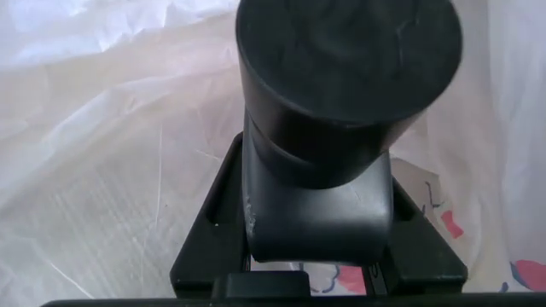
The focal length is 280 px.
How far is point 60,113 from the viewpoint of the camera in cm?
13.6

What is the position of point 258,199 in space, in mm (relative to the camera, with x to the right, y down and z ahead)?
(-4, 12, 72)

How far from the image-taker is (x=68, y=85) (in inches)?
4.81

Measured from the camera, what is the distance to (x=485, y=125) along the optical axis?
10.6 cm

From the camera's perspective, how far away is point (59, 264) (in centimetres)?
15.7

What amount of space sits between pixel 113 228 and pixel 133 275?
0.030 metres

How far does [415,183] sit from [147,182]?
162mm

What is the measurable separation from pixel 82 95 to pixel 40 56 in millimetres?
32

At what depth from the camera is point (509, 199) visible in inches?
4.00

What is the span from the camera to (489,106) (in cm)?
10.0

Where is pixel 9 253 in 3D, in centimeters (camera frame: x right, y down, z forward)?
(-15.0, 5.7, 15.7)

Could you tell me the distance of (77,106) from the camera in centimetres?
13.6

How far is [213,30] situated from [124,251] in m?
0.133

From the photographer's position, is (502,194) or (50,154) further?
(50,154)

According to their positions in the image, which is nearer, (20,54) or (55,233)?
(20,54)

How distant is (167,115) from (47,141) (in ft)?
0.207

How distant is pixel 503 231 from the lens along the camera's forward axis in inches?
4.32

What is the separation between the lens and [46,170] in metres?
0.157

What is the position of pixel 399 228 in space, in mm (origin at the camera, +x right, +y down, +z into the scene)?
(38, 23, 83)

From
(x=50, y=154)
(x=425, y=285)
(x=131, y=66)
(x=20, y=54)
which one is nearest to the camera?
(x=425, y=285)

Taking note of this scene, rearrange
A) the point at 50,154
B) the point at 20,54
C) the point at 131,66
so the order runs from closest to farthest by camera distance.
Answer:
1. the point at 20,54
2. the point at 131,66
3. the point at 50,154

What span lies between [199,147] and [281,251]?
0.392 feet
